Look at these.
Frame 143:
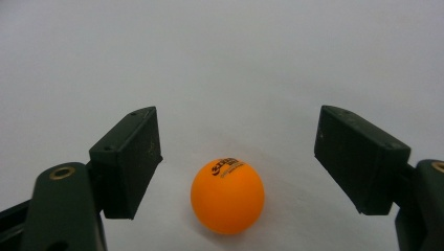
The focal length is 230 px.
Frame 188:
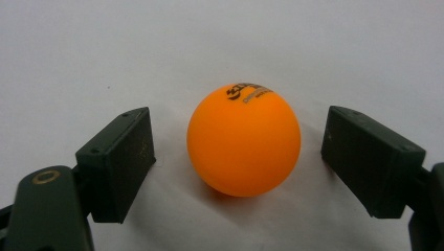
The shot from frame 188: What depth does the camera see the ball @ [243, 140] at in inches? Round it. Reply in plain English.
The distance between the camera and the ball @ [243, 140] comes out to 3 inches.
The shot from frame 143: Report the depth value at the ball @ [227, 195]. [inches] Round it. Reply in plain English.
The camera sees the ball @ [227, 195] at a depth of 5 inches.
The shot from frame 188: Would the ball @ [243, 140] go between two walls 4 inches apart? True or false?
true
